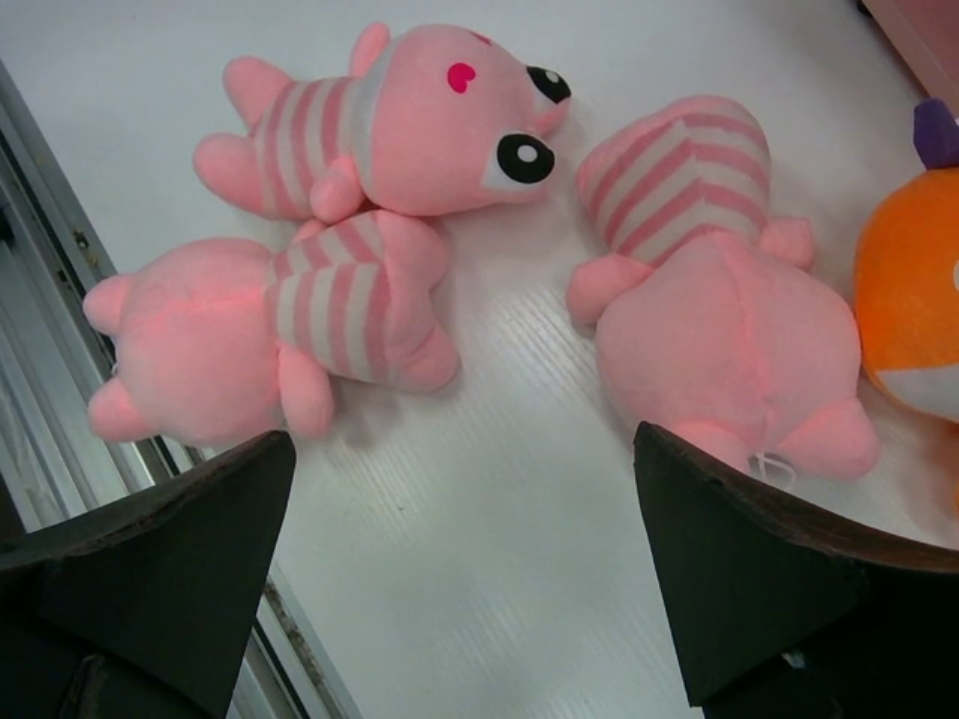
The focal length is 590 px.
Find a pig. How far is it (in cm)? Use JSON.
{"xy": [719, 285], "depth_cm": 24.3}
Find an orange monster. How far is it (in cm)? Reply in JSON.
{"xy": [914, 315], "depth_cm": 23.3}
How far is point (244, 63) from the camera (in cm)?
34.2
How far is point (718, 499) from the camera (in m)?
0.095
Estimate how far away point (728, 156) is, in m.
0.265
